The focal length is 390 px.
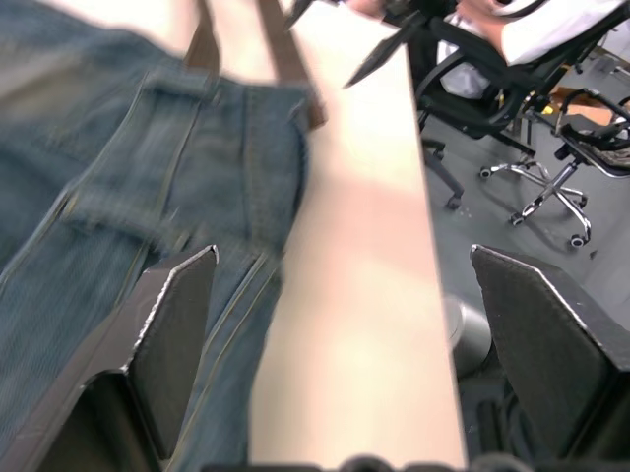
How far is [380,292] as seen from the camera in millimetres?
243

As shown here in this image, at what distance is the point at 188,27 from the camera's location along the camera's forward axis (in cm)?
39.8

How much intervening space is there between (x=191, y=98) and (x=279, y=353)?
0.198m

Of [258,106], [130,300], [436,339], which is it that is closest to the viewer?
[130,300]

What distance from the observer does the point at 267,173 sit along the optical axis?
0.256m

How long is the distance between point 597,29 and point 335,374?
101.7 centimetres

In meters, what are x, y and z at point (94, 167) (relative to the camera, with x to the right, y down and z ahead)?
(-0.118, -0.036, 0.206)

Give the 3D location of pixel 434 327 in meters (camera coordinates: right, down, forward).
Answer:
(0.074, 0.057, 0.239)

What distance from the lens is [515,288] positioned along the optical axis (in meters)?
0.081

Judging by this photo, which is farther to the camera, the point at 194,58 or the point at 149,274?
the point at 194,58

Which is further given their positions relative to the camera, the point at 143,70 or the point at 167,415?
the point at 143,70

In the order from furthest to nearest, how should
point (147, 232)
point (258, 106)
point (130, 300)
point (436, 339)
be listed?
point (258, 106) → point (436, 339) → point (147, 232) → point (130, 300)

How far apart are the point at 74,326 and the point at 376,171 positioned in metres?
0.249

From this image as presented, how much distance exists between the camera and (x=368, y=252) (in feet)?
0.864

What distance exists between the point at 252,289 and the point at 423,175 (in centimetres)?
23.0

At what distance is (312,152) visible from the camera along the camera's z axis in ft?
1.047

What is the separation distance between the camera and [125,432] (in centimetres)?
6.1

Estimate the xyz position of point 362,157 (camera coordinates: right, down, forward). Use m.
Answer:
(0.042, -0.068, 0.338)

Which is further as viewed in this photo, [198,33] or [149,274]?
[198,33]

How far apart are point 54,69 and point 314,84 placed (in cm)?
22.7

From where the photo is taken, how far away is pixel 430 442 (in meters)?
0.188

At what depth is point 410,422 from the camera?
193 mm

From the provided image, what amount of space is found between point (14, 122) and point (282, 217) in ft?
0.559
